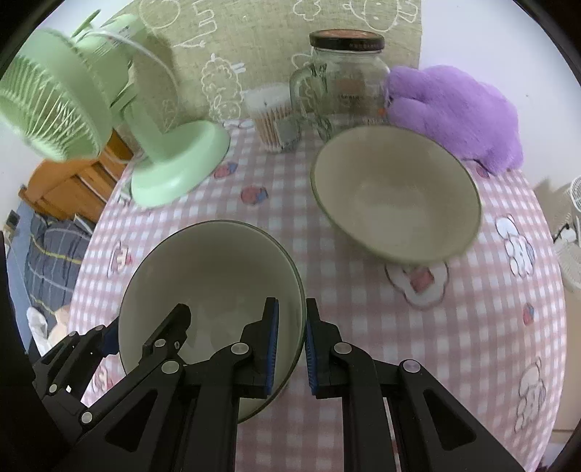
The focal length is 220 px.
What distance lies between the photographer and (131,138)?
0.35 meters

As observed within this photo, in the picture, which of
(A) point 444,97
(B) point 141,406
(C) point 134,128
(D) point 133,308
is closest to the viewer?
(B) point 141,406

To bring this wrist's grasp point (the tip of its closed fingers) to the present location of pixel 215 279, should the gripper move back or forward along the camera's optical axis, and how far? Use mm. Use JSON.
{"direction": "forward", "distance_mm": 21}

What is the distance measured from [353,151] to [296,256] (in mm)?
101

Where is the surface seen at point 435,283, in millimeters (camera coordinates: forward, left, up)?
(161, -126, -30)

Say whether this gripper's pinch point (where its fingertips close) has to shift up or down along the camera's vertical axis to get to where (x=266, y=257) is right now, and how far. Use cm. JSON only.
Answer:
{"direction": "up", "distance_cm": 3.1}

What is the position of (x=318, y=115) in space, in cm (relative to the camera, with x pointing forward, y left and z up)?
(21.3, -3.2, 14.7)

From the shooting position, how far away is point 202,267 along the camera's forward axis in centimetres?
14.7

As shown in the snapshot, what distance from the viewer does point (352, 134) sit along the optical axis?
157 mm

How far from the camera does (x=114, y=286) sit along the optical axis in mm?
212

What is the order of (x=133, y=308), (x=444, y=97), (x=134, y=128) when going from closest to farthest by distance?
(x=133, y=308), (x=444, y=97), (x=134, y=128)

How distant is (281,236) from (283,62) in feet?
0.79

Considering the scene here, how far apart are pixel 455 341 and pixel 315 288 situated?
132mm

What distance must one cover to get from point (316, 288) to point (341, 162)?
10.1 cm

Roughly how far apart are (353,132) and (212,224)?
0.422ft

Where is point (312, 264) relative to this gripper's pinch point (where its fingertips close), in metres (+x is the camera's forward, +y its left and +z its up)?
(0.058, -0.019, 0.024)

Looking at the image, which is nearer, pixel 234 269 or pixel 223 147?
pixel 234 269

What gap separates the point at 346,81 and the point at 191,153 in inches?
8.23

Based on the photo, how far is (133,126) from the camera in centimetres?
20.2

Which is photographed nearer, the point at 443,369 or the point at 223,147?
the point at 443,369

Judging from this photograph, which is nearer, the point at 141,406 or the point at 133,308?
the point at 141,406

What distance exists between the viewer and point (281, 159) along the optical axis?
250 millimetres

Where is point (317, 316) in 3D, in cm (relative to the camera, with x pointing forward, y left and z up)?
(9.9, -1.3, -3.1)

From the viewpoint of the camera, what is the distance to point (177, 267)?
0.467ft

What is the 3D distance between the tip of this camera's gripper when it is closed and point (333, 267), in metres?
0.07

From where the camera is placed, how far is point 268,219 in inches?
8.43

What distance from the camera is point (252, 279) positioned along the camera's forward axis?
0.460 feet
